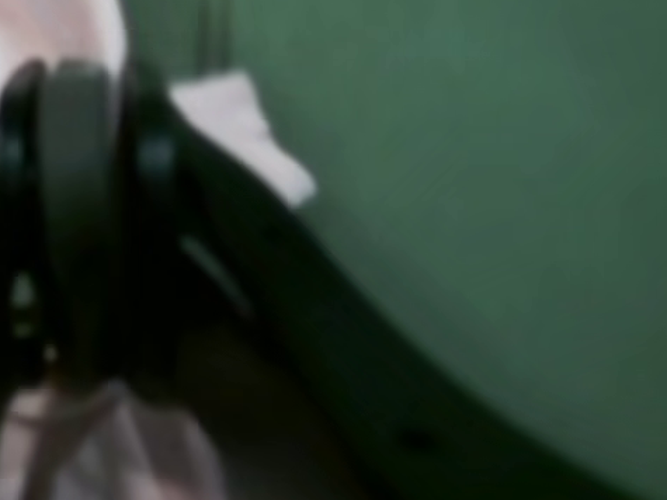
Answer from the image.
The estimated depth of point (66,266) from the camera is 92 millimeters.
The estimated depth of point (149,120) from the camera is 97 millimeters.
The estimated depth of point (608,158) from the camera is 153 millimeters.
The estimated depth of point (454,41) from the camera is 150 millimeters.
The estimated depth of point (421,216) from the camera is 145 millimeters.
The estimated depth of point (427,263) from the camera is 144 millimeters.
